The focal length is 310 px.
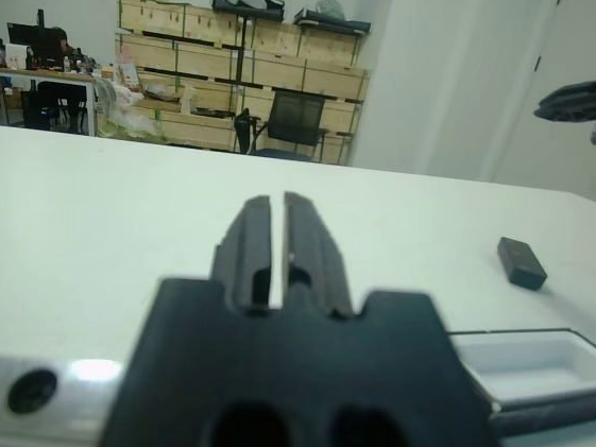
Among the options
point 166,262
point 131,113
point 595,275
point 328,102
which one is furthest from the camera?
point 328,102

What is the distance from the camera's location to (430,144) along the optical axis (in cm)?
265.6

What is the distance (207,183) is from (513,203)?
0.557m

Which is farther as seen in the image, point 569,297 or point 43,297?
point 569,297

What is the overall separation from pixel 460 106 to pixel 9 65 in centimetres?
376.8

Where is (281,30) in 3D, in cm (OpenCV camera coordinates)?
(-13.9, -156.2, 254.3)

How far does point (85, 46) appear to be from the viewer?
9.340 feet

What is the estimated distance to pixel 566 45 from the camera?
2.267 meters

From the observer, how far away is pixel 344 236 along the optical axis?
1.133ft

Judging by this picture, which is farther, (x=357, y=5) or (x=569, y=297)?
(x=357, y=5)

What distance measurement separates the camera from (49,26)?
9.025 feet

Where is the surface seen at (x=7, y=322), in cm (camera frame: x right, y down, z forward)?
(-16.1, 5.5, 16.1)

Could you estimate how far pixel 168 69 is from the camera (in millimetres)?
2459

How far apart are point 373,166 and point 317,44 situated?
3.633 feet

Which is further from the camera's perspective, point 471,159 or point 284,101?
point 471,159

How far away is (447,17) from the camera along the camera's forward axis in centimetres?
233.3

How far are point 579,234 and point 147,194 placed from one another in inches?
24.52

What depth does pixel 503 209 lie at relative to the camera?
0.556m

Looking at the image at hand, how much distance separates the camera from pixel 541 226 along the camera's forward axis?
504 millimetres

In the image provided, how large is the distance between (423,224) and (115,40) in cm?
287.5

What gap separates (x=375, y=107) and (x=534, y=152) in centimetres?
121.8

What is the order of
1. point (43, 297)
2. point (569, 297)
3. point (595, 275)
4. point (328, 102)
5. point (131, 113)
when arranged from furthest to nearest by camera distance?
point (328, 102), point (131, 113), point (595, 275), point (569, 297), point (43, 297)

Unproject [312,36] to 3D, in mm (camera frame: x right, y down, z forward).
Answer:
(119, -1530, 2594)
